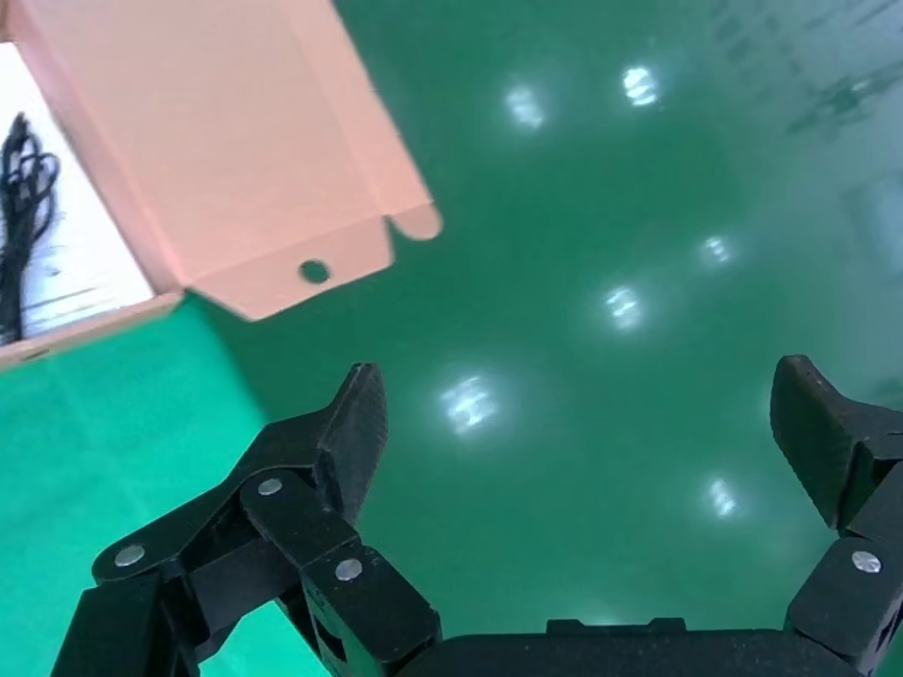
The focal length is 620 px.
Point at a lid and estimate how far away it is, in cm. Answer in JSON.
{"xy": [219, 141], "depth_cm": 46.9}
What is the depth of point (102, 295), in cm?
44.3
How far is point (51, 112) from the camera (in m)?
0.451
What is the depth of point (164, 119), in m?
0.449
